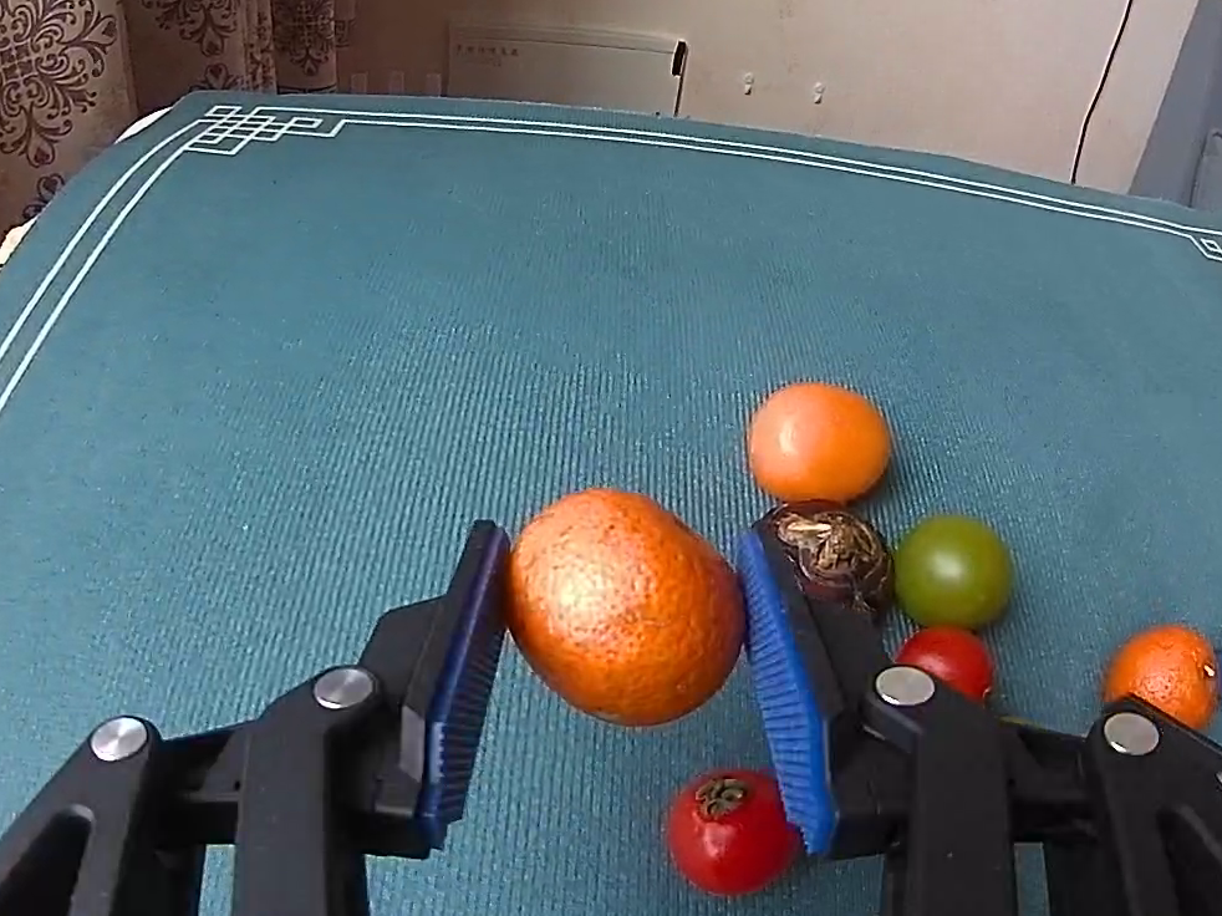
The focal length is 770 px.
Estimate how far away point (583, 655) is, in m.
0.098
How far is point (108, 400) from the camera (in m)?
0.208
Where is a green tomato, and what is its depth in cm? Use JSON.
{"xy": [953, 568], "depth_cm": 18.4}
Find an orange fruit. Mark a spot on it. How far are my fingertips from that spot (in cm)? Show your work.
Where the fingertips would meet: at (616, 555), depth ≈ 13.1 cm
Orange fruit: at (622, 606), depth ≈ 9.9 cm
Ahead = object depth - fingertip depth = 9.9 - 13.1 = -3.2 cm
Right of the fingertips ≈ 0.1 cm
Down from the fingertips ≈ -0.1 cm
Distance = √(ahead² + right² + down²) = √((-3.2)² + 0.1² + (-0.1)²) = 3.2 cm
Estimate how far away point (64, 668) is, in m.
0.145
